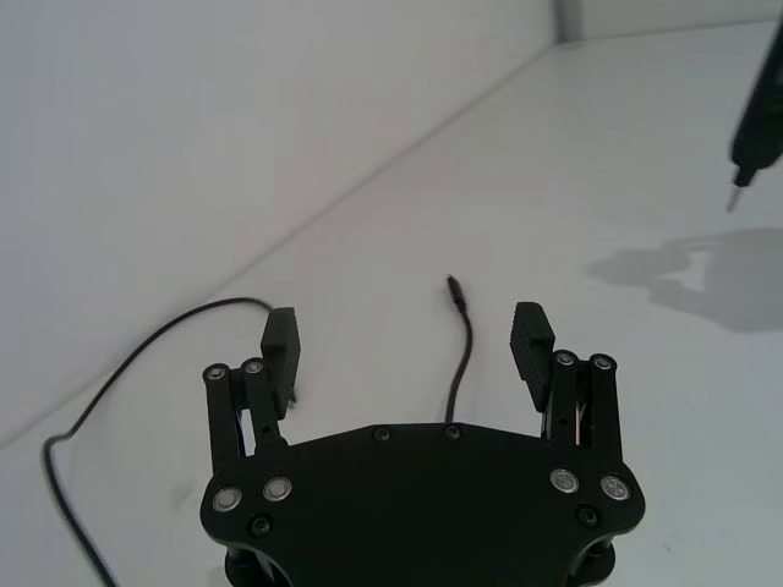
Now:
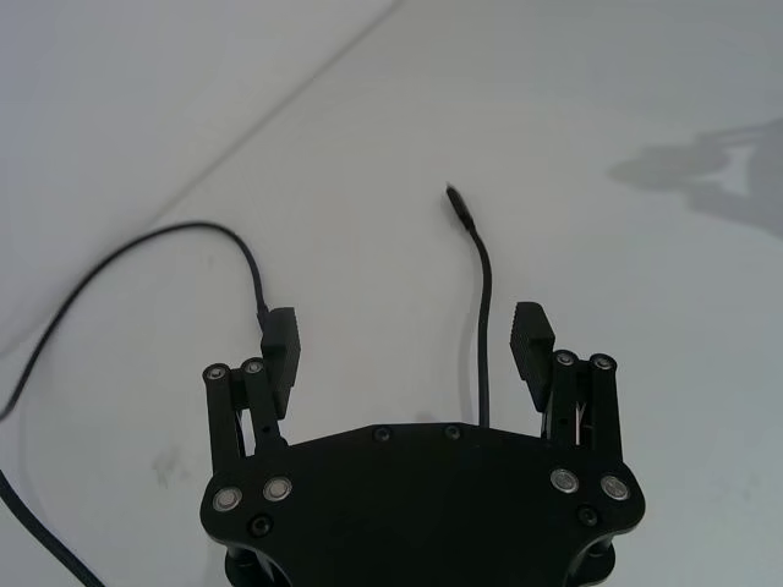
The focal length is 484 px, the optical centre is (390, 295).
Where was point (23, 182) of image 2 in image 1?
[115, 259]
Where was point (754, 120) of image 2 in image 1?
[714, 230]
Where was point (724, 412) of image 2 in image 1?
[663, 478]
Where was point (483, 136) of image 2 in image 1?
[485, 237]
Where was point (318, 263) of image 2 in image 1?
[334, 336]
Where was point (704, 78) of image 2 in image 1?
[675, 195]
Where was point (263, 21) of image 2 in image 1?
[317, 144]
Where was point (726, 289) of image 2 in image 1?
[675, 371]
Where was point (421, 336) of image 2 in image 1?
[409, 400]
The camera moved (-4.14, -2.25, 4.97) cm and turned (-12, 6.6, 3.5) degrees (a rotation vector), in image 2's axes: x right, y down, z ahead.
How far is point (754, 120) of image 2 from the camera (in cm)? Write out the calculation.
In image 1: (714, 230)
Lens distortion: small
With the camera's turn undone = (714, 230) rotated by (12, -6.6, -3.5) degrees = (646, 112)
Parallax in x = 646 − 754 = -108 px
Pixels from centre = 646 − 390 = 256 px
Depth = (focal length × move right − pixels from centre × move ahead) / parallax = (484 × (-4.14) − 256 × 4.97) / (-108) = (-2003.76 − 1272.32) / (-108) = -3276.08 / (-108) = 30.3 cm
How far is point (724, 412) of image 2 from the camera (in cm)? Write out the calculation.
In image 1: (663, 478)
Lens distortion: small
With the camera's turn undone = (663, 478) rotated by (12, -6.6, -3.5) degrees = (589, 349)
Parallax in x = 589 − 724 = -135 px
Pixels from centre = 589 − 390 = 199 px
Depth = (focal length × move right − pixels from centre × move ahead) / parallax = (484 × (-4.14) − 199 × 4.97) / (-135) = (-2003.76 − 989.03) / (-135) = -2992.79 / (-135) = 22.2 cm
